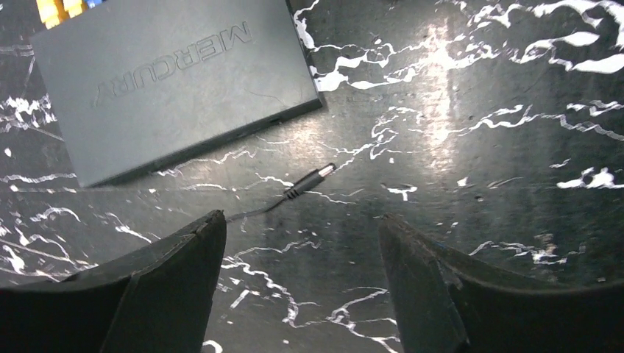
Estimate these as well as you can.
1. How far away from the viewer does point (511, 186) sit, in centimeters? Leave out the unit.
18.4
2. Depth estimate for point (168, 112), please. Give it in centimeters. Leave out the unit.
18.5
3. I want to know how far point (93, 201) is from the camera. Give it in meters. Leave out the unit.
0.224
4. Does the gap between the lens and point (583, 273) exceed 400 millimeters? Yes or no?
No
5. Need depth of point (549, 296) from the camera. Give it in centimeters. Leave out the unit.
4.4
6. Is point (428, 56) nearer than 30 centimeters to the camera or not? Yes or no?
Yes
